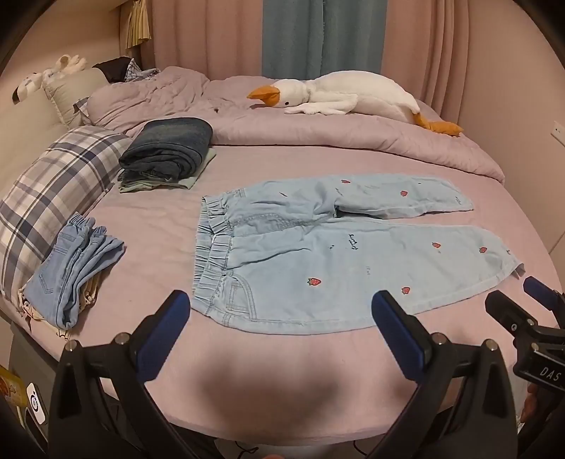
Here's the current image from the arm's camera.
estimated depth of the spot at pixel (331,334): 24.1 centimeters
depth at the spot at pixel (326,131): 57.7 centimeters
the spot at pixel (455,141) range from camera: 61.5 centimeters
camera distance the spot at pixel (375,68) minus the spot at pixel (395,102): 35.6 centimeters
line length the spot at pixel (208,304) to the spot at pixel (395,102): 86.5 centimeters
the spot at pixel (208,304)/the spot at pixel (369,251) farther from lens: the spot at pixel (369,251)
